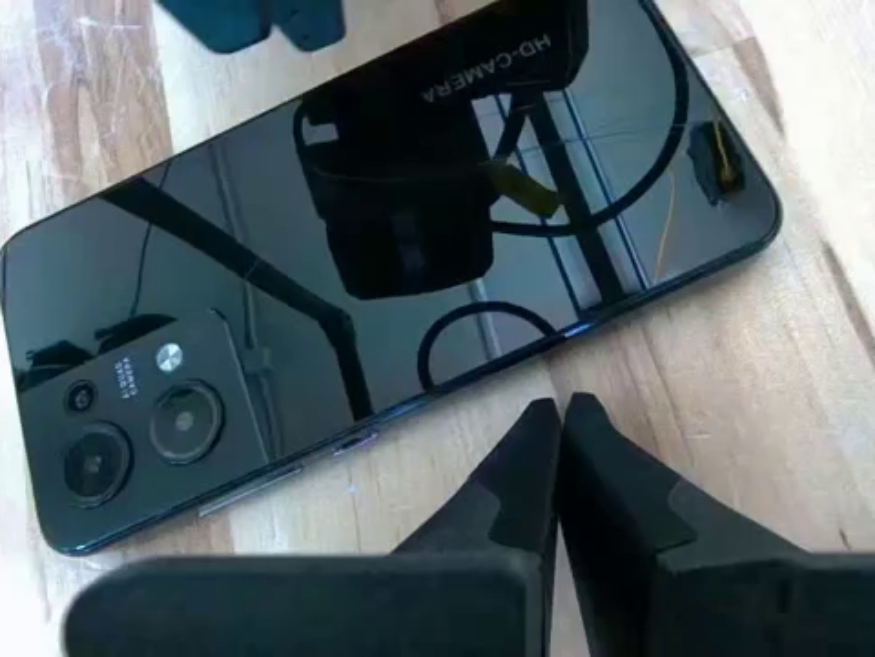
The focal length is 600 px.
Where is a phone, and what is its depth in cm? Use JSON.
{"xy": [493, 190], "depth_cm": 11.7}
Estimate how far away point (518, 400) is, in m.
0.11
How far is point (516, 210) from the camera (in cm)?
11.5
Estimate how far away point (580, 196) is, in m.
0.11
